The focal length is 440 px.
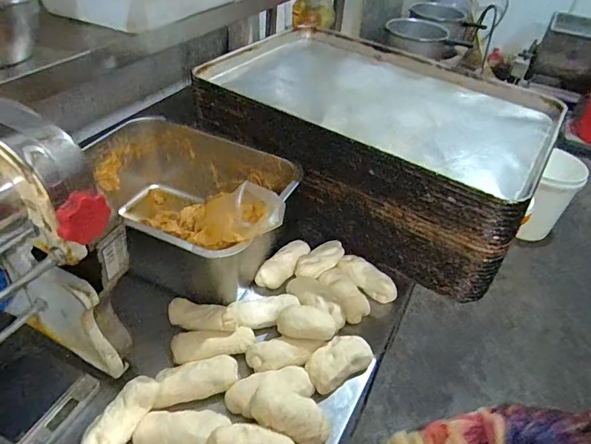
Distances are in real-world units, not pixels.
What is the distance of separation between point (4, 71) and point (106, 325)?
15.51 inches

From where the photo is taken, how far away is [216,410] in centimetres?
55.5

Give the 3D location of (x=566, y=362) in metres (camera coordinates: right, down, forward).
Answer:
(1.063, 0.549, 1.711)

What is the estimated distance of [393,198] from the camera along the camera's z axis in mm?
670

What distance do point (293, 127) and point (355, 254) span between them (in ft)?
0.804

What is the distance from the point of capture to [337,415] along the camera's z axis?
0.570 meters

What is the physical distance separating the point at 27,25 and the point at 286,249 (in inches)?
19.40

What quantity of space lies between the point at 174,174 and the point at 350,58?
18.16 inches

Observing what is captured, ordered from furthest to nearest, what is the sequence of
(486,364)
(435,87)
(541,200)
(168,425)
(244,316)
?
(541,200)
(486,364)
(435,87)
(244,316)
(168,425)

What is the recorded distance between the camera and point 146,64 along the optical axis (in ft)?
3.680

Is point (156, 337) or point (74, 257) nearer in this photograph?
point (74, 257)

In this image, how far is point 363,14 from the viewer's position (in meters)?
2.287

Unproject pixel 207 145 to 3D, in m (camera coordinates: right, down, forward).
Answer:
(-0.161, -0.139, 0.797)

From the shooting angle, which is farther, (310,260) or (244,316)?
(310,260)

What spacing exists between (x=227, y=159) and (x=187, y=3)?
0.280 m

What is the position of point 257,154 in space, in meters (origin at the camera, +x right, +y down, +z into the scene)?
(-0.066, -0.118, 0.761)

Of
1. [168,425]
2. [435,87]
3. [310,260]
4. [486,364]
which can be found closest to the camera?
[168,425]

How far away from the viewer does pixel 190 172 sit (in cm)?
84.9

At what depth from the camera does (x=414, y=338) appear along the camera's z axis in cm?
164.8

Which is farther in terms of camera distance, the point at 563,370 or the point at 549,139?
the point at 563,370

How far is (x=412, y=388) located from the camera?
147.7 centimetres

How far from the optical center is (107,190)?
0.791m

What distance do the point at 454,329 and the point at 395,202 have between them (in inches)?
46.74
